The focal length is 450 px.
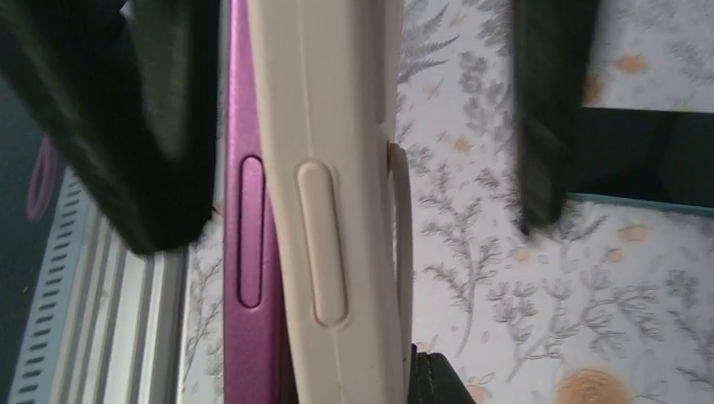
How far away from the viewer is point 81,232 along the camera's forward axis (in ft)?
1.372

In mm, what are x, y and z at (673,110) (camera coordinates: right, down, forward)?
(216, -63, 292)

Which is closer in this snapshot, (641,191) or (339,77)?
(339,77)

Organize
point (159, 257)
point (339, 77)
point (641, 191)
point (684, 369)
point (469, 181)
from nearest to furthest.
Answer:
point (339, 77), point (684, 369), point (641, 191), point (469, 181), point (159, 257)

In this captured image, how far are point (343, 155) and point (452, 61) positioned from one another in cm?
35.6

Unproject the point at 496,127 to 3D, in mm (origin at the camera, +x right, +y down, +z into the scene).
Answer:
(104, -56, 331)

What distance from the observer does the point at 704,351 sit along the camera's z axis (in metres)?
0.225

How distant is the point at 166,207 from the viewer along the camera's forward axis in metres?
0.072

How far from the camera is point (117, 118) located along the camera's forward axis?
0.065 m

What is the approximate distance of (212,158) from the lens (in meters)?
0.083

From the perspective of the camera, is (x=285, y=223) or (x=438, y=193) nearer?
(x=285, y=223)

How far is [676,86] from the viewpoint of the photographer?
0.980 feet

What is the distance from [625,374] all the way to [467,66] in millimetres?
252

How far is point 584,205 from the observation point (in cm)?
28.3

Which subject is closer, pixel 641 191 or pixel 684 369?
pixel 684 369

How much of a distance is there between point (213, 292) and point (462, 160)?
21.2 centimetres

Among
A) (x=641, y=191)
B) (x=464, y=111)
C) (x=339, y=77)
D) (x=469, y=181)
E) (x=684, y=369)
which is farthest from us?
(x=464, y=111)

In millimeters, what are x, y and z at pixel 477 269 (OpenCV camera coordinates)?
(79, 44, 287)

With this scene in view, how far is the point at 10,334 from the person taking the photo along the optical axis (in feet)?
1.276

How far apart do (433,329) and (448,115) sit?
16.6 centimetres

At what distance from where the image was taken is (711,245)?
0.810ft

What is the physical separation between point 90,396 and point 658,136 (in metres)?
0.439

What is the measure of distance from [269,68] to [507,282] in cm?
26.2
